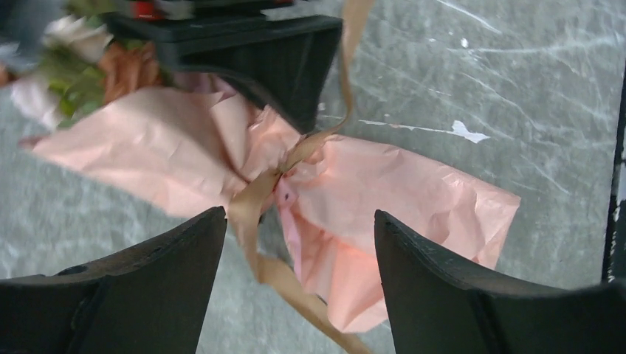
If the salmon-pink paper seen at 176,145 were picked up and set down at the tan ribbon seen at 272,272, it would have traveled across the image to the right.
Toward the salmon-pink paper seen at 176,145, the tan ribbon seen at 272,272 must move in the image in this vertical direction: up.
